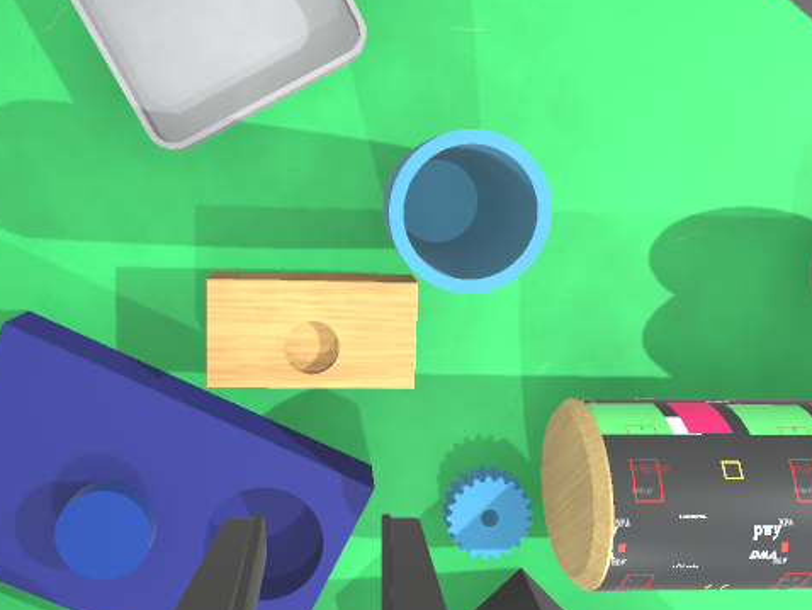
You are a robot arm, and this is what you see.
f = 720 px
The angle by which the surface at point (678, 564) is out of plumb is 71°.
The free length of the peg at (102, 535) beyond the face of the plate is 0.8 centimeters.
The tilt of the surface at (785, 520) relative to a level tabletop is 8°.
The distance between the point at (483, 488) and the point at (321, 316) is 9.5 centimeters.
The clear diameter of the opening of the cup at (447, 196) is 3.9 centimeters.
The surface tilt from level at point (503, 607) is 90°.
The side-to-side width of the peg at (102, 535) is 3.3 centimeters.
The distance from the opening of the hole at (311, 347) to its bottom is 0.4 centimeters.
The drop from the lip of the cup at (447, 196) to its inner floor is 6.7 centimeters.
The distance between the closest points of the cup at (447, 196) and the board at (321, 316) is 0.9 centimeters.
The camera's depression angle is 78°.
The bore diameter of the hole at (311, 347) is 2.0 centimeters.
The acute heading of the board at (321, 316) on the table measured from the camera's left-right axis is 2°.
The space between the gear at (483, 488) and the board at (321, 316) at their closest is 4.7 centimeters.
